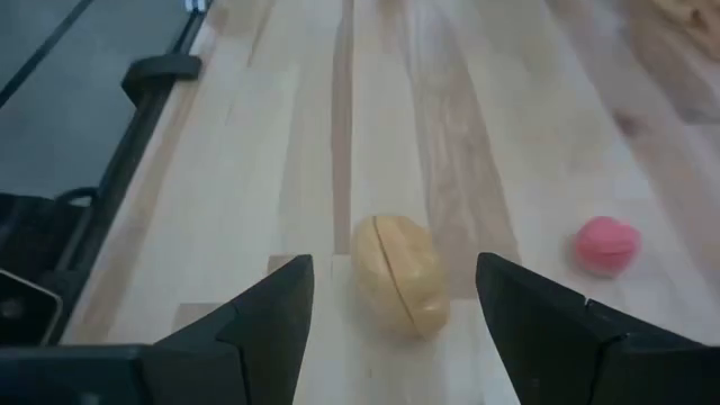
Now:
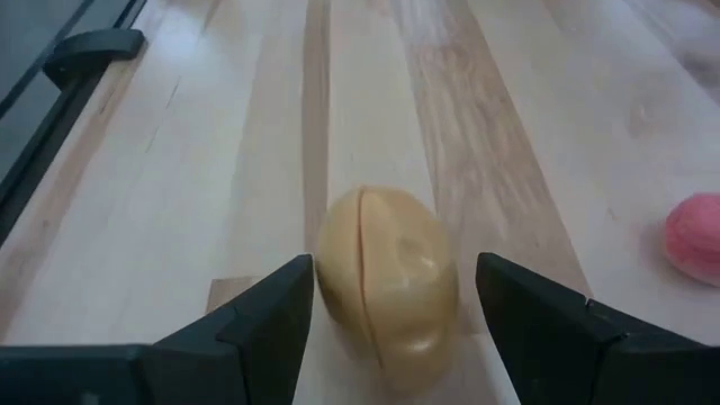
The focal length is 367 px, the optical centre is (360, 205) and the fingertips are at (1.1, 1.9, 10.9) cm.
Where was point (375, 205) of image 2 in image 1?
[389, 227]
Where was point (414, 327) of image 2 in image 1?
[425, 297]
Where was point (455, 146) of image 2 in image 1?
[443, 171]
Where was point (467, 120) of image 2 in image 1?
[454, 152]
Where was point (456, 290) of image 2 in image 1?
[445, 271]
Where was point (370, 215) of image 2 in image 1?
[387, 233]
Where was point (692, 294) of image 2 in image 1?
[591, 282]
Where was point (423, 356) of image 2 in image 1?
[432, 313]
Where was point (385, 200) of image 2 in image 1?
[395, 224]
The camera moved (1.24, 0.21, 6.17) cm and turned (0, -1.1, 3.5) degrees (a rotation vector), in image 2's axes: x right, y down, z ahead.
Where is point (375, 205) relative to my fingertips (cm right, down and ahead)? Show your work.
Same point in image 1: (389, 227)
Lens distortion: small
Without the rotation = (389, 227) rotated by (0, 1.1, -3.5) degrees = (397, 225)
Parallax in x = 397 - 375 = 22 px
Pixels from centre = 397 - 360 = 37 px
Depth = (focal length * move right - pixels from centre * move ahead) / parallax = (367 * 1.24 - 37 * 6.17) / 22 = (455.08 - 228.29) / 22 = 226.79 / 22 = 10.3 cm
Right of the camera = (x - centre x) * depth / focal length = (375 - 360) * 10.3 / 367 = 0.4 cm
Down from the camera = (y - centre y) * depth / focal length = (205 - 205) * 10.3 / 367 = 0.0 cm
From the fingertips = (right, down, depth) - fingertips = (0.4, 0.0, 10.3) - (1.1, 1.9, 10.9) = (-0.7, -1.9, -0.6) cm
Between the fingers? no
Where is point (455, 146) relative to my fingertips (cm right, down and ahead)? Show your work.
Same point in image 1: (443, 171)
Lens distortion: small
Without the rotation = (443, 171) rotated by (0, 1.1, -3.5) degrees = (448, 166)
Parallax in y = 166 - 146 = 20 px
Pixels from centre = 166 - 205 = -39 px
Depth = (focal length * move down - pixels from centre * move ahead) / parallax = (367 * 0.21 - (-39) * 6.17) / 20 = (77.07 - (-240.63)) / 20 = 317.7 / 20 = 15.9 cm
Right of the camera = (x - centre x) * depth / focal length = (455 - 360) * 15.9 / 367 = 4.1 cm
Down from the camera = (y - centre y) * depth / focal length = (146 - 205) * 15.9 / 367 = -2.6 cm
From the fingertips = (right, down, depth) - fingertips = (4.1, -2.6, 15.9) - (1.1, 1.9, 10.9) = (3.0, -4.5, 5.0) cm
Between the fingers? no
